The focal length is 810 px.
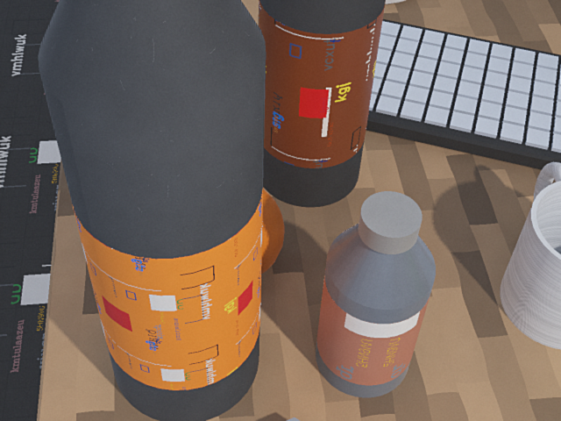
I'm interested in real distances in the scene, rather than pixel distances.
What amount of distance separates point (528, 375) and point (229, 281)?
21.8 centimetres

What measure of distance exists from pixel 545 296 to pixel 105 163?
288mm

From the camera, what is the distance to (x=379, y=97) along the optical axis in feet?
2.06

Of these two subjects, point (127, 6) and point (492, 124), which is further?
point (492, 124)

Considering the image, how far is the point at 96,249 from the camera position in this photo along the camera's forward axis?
14.12 inches

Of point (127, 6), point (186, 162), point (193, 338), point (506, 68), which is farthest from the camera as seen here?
point (506, 68)

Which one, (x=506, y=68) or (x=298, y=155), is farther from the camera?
(x=506, y=68)

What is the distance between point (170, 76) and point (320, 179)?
27.9 cm

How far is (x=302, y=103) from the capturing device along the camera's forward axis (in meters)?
0.50

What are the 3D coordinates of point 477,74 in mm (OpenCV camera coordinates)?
(158, -109, 650)

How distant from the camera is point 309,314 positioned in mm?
515

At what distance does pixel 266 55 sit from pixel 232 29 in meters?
0.20

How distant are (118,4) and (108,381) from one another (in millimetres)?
272

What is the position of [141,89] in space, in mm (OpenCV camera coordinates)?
(-49, -42, 283)

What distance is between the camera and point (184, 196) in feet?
1.05

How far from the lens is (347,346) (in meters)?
0.44

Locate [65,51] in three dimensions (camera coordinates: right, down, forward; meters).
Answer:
(-0.077, -0.057, 0.289)

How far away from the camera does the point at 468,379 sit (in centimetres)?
48.8

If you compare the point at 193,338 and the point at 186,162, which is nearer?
the point at 186,162

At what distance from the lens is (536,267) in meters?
0.47

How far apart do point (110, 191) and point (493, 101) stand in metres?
0.40

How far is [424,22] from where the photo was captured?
72.2 centimetres

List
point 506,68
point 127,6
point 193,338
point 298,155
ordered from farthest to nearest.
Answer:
point 506,68, point 298,155, point 193,338, point 127,6
